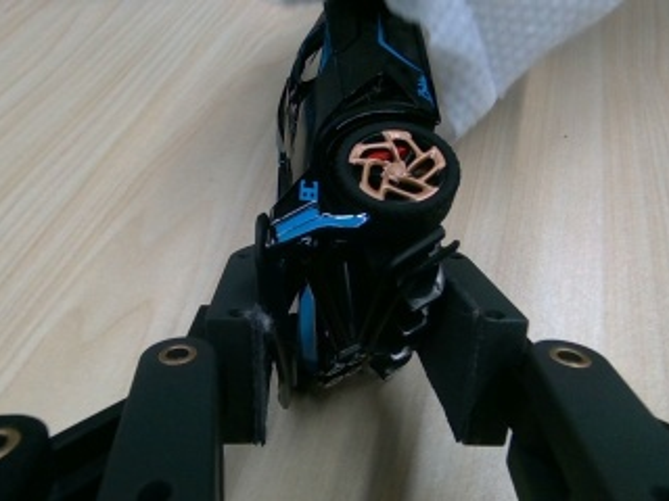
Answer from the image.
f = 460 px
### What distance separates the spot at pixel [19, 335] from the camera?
approximately 13.5 cm

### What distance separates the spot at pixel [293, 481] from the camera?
approximately 11.1 cm

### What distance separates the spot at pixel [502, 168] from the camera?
approximately 16.6 cm

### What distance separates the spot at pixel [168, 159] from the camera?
approximately 17.6 cm

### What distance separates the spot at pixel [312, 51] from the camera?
approximately 11.8 cm

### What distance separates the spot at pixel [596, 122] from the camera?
approximately 17.7 cm

